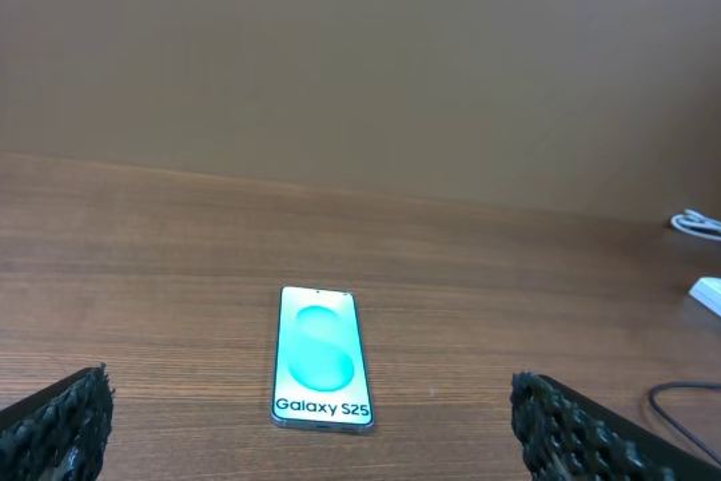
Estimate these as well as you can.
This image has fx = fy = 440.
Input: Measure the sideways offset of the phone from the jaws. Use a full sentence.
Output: Taken left-right from the claw, the phone is located 1 mm to the right.
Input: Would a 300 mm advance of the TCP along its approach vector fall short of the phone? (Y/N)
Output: N
